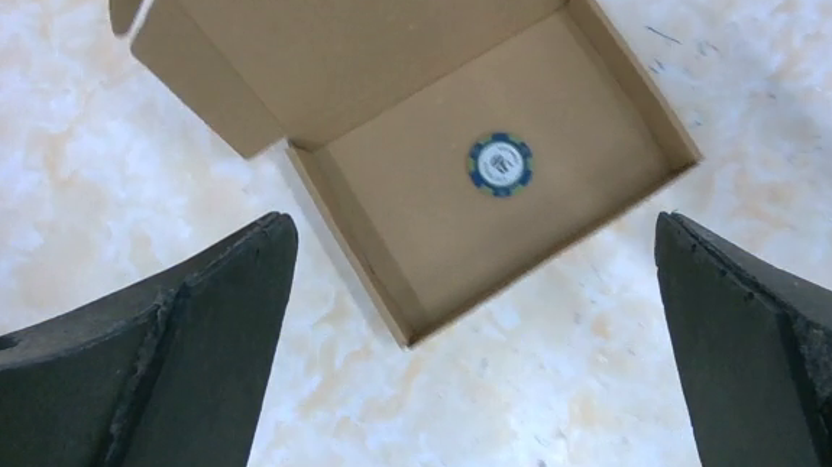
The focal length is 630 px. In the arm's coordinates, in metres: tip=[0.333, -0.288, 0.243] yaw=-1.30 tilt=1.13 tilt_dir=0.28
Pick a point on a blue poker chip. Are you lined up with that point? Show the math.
Blue poker chip: pixel (499, 156)
Where the gripper would land if lowered vertically: (484, 282)
Gap right in the picture: about 0.009 m
Gap up in the picture: about 0.075 m
Picture right, in the arm's axes = (cos(yaw), sin(yaw)) = (cos(-1.30), sin(-1.30)) = (0.267, -0.964)
Picture up, in the arm's axes = (-sin(yaw), cos(yaw)) = (0.964, 0.267)
Move = gap right * picture right + gap up * picture up = 0.009 * (0.267, -0.964) + 0.075 * (0.964, 0.267) = (0.075, 0.011) m
New position = tip + move = (0.333, -0.288) + (0.075, 0.011) = (0.408, -0.277) m
Distance to move = sqrt(0.075^2 + 0.011^2) = 0.076 m
Lined up (within 0.02 m)? 0.076 >= 0.02, so no
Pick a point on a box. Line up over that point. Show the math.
Box: pixel (366, 25)
Where the gripper would land if lowered vertically: (484, 282)
Gap right in the picture: about -0.060 m
Gap up in the picture: about 0.125 m
Picture right, in the arm's axes = (cos(yaw), sin(yaw)) = (cos(-1.30), sin(-1.30)) = (0.267, -0.964)
Picture up, in the arm's axes = (-sin(yaw), cos(yaw)) = (0.964, 0.267)
Move = gap right * picture right + gap up * picture up = -0.060 * (0.267, -0.964) + 0.125 * (0.964, 0.267) = (0.104, 0.091) m
New position = tip + move = (0.333, -0.288) + (0.104, 0.091) = (0.437, -0.197) m
Distance to move = sqrt(0.104^2 + 0.091^2) = 0.138 m
Lined up to begin with (within 0.02 m)? 0.138 >= 0.02, so no
